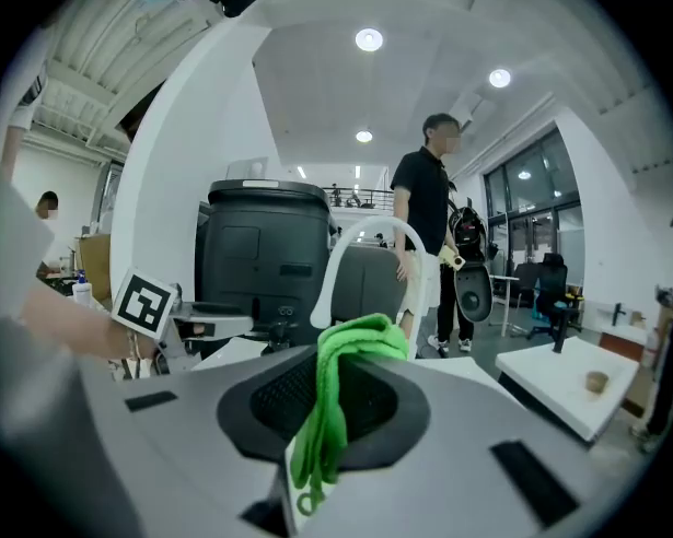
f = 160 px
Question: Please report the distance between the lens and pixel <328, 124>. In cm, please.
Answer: 381.8 cm

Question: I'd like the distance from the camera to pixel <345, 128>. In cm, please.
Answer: 394.2 cm

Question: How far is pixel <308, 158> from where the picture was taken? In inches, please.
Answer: 198.0 in

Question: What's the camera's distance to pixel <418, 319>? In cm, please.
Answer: 31.2 cm

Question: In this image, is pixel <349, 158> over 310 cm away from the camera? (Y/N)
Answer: Y

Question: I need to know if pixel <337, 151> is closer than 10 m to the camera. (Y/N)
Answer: Y

